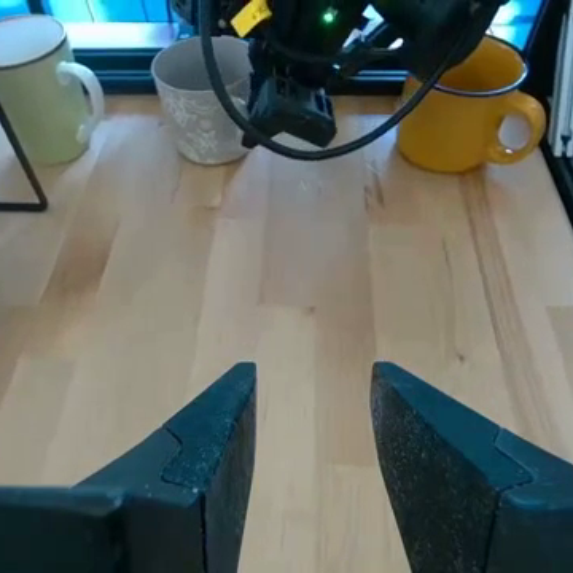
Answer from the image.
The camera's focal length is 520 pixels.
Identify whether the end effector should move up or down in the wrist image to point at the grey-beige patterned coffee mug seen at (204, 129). up
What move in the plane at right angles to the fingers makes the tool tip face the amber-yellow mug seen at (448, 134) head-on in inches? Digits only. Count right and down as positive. (+6.5, -1.2)
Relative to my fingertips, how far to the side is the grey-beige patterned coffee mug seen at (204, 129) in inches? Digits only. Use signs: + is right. -2.8
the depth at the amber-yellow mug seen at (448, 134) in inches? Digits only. 19.3
